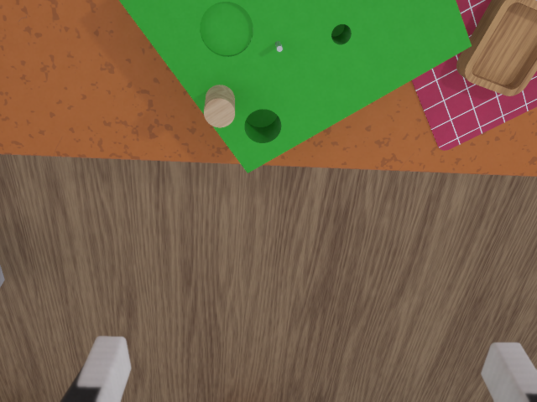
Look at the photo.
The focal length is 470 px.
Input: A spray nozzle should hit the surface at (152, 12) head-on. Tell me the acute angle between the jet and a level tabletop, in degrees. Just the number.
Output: 90
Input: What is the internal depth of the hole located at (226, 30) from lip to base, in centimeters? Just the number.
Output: 0.4
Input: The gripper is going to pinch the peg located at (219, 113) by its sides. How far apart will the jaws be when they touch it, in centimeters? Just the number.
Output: 2.3
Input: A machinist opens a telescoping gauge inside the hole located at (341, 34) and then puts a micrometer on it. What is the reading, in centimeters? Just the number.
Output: 1.5
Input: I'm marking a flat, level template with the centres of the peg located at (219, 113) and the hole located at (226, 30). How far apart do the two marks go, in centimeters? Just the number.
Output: 5.4
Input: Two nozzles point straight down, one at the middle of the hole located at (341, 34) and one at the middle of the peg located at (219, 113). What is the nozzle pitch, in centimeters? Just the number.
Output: 10.6
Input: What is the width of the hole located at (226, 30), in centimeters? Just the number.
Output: 4.0
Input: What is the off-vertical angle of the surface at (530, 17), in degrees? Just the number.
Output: 90
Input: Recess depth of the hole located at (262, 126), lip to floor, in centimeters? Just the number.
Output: 3.3
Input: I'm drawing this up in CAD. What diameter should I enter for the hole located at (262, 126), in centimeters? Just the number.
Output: 3.1
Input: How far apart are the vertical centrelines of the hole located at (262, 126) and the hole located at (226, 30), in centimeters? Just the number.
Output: 8.3
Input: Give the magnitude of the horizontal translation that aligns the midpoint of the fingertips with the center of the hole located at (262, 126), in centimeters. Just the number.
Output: 7.0
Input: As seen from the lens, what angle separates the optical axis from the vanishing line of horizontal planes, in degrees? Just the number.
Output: 57
